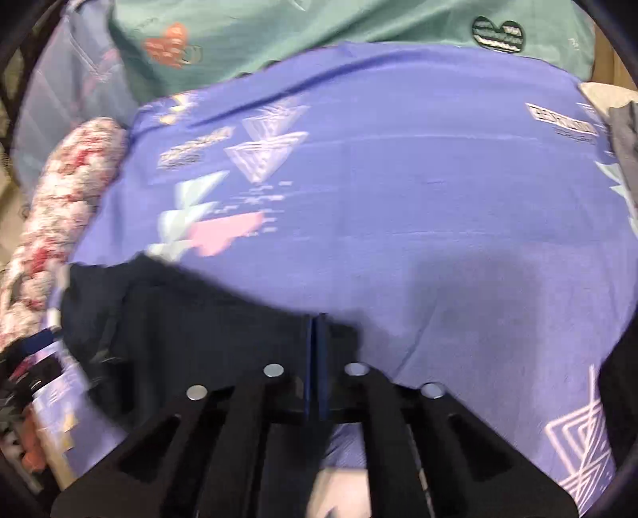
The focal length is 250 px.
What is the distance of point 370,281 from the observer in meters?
0.167

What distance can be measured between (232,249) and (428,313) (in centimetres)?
17.6

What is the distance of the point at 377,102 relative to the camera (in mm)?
261

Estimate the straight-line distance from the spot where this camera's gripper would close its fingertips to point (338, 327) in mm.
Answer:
23

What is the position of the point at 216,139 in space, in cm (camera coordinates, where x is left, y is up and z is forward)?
(15.1, 18.5, 32.1)

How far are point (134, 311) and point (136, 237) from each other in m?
0.193

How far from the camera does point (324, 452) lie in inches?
4.24

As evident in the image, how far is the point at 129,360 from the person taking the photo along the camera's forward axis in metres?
0.143

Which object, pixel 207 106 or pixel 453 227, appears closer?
pixel 453 227

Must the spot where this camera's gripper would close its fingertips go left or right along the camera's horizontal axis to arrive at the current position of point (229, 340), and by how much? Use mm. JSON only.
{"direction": "left", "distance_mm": 56}

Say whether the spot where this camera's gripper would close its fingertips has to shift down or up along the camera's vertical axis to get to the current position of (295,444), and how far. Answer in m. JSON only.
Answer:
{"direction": "down", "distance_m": 0.068}

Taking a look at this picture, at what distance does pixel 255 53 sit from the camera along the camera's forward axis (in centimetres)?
39.3

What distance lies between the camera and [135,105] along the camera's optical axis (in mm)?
428

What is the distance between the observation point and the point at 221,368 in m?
0.134

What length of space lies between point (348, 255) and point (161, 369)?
0.543ft

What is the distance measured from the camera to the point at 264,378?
0.078m

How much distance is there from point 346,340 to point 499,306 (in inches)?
4.16

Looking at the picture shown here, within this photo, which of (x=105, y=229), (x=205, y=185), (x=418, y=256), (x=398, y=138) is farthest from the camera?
(x=105, y=229)

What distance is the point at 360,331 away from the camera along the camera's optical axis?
15.1cm

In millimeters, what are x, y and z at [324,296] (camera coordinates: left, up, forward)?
(-6, -25, 171)

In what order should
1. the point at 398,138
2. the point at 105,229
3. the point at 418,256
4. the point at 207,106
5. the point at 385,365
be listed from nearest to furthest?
the point at 385,365 < the point at 418,256 < the point at 398,138 < the point at 105,229 < the point at 207,106

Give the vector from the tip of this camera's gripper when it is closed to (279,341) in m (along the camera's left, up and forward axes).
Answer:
(0.023, -0.012, 0.010)

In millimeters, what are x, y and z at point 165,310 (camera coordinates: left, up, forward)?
(116, -39, 162)

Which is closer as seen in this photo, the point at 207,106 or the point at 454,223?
the point at 454,223

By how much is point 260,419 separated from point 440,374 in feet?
0.367

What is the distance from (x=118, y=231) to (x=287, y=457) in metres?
0.431

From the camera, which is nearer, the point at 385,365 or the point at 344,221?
the point at 385,365
